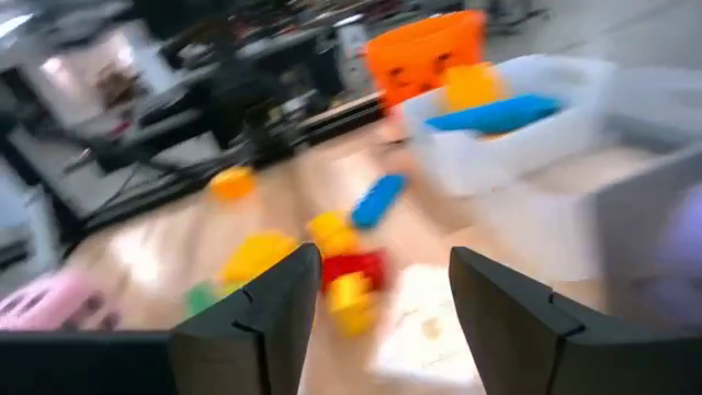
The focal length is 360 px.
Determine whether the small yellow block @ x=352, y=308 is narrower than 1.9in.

yes

